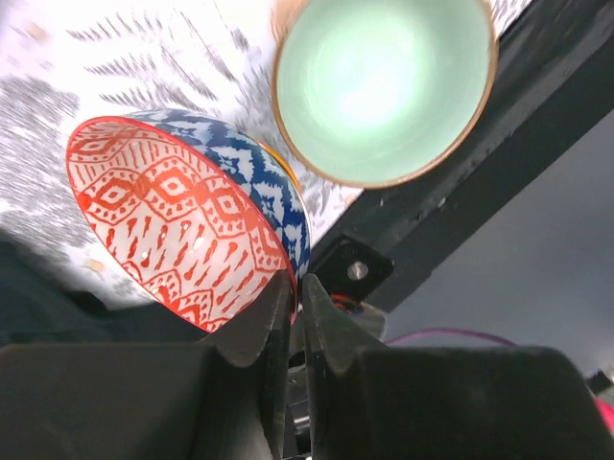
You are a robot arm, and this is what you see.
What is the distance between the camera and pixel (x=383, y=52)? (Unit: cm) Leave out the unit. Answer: 22.1
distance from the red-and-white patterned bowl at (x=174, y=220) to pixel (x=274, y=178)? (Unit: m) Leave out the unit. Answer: 0.074
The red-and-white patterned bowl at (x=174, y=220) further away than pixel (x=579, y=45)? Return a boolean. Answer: false
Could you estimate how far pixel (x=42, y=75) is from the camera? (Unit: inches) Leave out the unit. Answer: 9.2
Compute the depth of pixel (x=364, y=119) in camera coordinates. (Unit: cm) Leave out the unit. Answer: 24.5
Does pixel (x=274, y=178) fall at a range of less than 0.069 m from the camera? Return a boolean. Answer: false
